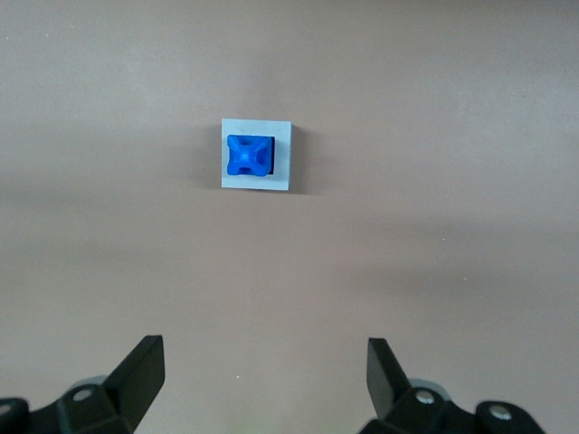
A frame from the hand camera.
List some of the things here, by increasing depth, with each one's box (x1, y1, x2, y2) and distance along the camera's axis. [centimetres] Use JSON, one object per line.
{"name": "blue plastic block", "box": [227, 135, 274, 176], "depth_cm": 44.0}
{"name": "blue plastic block", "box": [222, 118, 292, 191], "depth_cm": 45.2}

